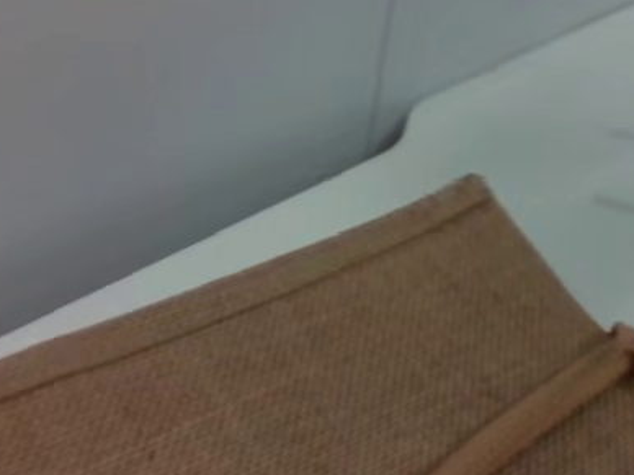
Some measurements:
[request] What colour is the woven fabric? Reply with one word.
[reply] Brown
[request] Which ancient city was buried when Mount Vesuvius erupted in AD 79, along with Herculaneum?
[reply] Pompeii
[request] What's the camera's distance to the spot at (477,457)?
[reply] 0.259 metres.
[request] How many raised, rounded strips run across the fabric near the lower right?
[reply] Just one
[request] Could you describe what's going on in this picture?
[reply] A piece of coarse woven cloth with a folded, stitched edge fills the lower part of the view, with a rounded strip crossing it near the right. It lies over a smooth pale surface, with a plain grey panelled surface behind. The background is rather blurry and no people are visible.
